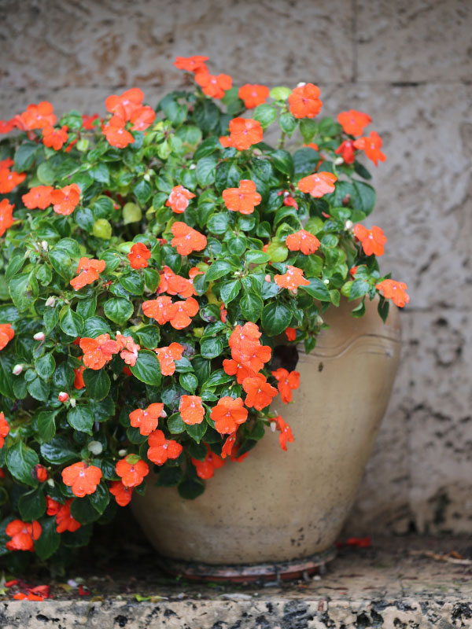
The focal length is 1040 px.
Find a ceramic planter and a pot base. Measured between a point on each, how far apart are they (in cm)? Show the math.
Ceramic planter: at (295, 480), depth ≈ 118.3 cm
Pot base: at (248, 568), depth ≈ 121.3 cm
Difference across the image ≈ 12.1 cm
Depth difference = 121.3 - 118.3 = 3.0 cm
Distance = sqrt(difference across the image^2 + depth difference^2) = sqrt(12.1^2 + 3.0^2) = 12.5 cm
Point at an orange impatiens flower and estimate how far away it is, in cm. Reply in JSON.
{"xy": [82, 478], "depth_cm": 105.9}
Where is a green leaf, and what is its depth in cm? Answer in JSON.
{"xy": [22, 463], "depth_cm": 108.5}
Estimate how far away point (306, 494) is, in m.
1.20
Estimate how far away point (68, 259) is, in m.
1.07
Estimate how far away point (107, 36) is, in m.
1.52
